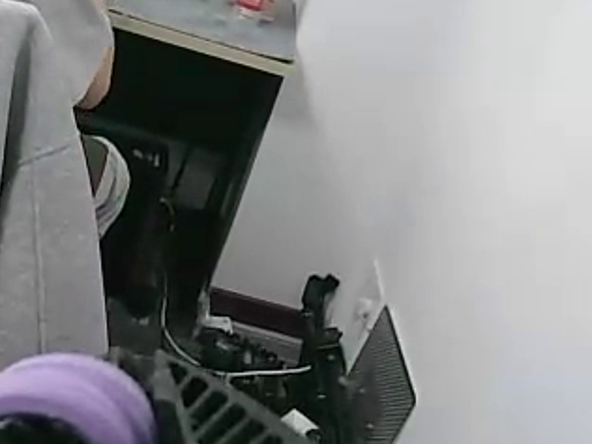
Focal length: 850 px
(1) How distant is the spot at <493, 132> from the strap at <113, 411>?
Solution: ~129.3 cm
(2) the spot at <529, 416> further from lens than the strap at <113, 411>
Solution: Yes
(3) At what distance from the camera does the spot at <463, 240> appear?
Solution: ~135.0 cm
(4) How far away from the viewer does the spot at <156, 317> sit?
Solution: ~198.5 cm
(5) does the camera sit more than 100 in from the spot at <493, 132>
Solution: No
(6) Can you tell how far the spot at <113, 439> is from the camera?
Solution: ~11.0 cm
